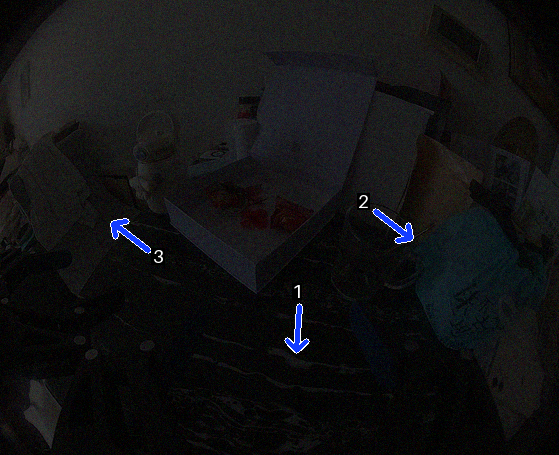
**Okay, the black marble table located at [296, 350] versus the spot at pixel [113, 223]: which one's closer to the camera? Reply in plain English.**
Going with the black marble table located at [296, 350].

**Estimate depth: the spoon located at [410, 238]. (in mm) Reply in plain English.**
It's 210 mm away.

